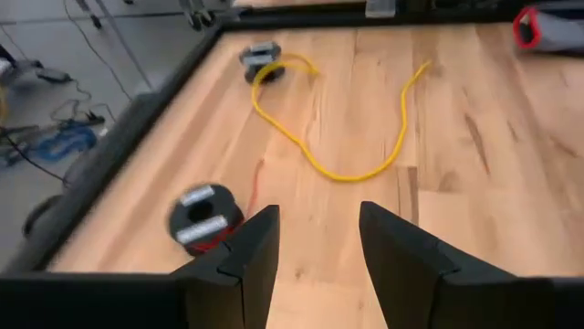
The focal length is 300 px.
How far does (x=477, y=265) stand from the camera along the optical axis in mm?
62

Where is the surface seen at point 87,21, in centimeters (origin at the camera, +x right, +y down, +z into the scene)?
(-203.5, -143.0, 286.9)

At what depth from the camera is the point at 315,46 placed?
20.12 inches

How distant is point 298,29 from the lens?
0.559m

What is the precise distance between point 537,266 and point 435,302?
251mm

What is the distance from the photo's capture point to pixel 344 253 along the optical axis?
26.8 cm

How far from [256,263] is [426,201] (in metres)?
0.260

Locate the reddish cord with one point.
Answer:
(254, 183)

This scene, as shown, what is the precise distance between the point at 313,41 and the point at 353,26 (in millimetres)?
80

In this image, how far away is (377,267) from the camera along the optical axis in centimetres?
8.8

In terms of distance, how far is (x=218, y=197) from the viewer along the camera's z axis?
288 millimetres

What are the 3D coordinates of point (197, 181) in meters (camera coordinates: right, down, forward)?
(-0.115, 0.017, 0.351)

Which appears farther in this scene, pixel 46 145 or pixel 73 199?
pixel 46 145

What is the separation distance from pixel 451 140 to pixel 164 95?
402mm

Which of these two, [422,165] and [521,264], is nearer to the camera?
[521,264]

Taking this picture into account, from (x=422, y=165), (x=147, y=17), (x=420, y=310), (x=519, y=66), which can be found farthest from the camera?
(x=147, y=17)

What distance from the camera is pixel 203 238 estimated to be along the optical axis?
0.871 feet

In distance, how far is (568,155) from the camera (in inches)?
11.78
